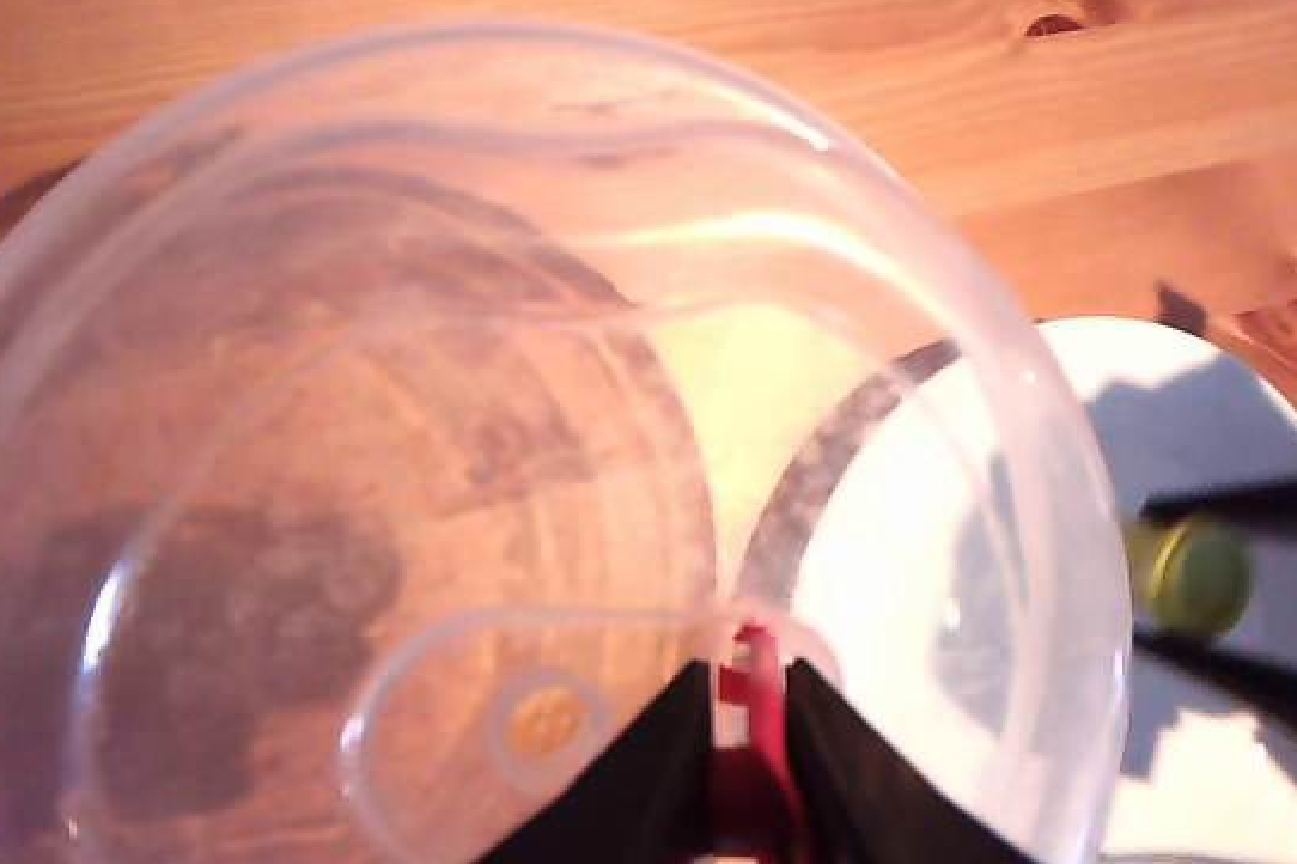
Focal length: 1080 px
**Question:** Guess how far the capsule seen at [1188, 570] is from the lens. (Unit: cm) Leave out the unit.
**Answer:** 25.6

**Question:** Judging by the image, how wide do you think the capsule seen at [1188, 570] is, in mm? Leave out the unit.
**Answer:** 29

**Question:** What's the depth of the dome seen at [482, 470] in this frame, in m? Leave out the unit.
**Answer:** 0.264

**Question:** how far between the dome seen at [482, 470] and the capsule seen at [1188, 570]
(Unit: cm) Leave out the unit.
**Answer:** 17.0

